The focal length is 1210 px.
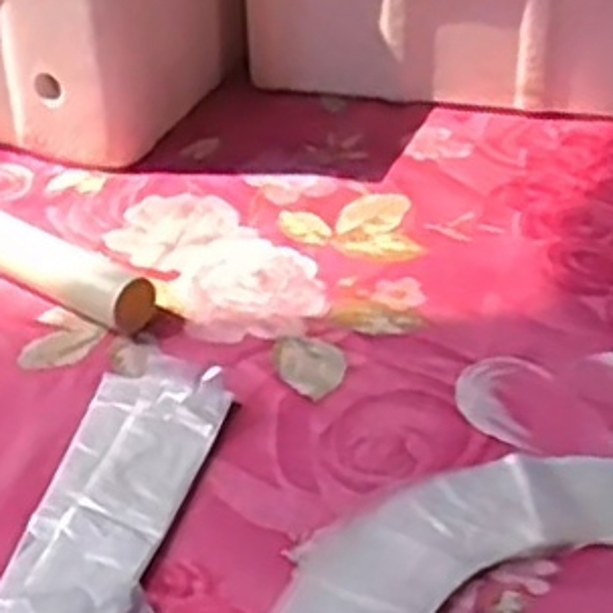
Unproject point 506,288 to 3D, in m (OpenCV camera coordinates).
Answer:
(0.133, -0.012, 0.808)

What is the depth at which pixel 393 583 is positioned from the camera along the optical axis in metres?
0.594

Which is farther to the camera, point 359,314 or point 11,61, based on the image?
point 11,61

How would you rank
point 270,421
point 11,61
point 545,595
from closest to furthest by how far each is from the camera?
point 545,595, point 270,421, point 11,61

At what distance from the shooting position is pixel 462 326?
0.777m

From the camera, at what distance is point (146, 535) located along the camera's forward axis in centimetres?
62.7

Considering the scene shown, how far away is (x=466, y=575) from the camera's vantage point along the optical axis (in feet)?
1.981

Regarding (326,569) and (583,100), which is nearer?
(326,569)

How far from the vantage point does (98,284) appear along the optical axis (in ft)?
2.558

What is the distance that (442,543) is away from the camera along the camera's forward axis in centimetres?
61.3

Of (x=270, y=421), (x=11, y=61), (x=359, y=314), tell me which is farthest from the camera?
(x=11, y=61)

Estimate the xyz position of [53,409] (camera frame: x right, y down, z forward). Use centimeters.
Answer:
(-15.3, 6.2, 72.8)

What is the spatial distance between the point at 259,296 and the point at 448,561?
10.66 inches

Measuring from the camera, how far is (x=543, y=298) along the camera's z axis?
79.8cm

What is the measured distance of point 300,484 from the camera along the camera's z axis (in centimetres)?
66.9

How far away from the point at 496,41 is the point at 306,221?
246 millimetres

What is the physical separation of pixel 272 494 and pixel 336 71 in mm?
498

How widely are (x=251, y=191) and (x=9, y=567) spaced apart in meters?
0.403

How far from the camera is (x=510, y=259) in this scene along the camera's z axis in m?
0.843

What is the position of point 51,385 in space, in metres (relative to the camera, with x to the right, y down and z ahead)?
(-0.158, 0.049, 0.743)

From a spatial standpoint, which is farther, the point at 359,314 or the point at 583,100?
the point at 583,100

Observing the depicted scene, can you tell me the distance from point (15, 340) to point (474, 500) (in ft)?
1.075

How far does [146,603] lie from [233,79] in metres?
0.586
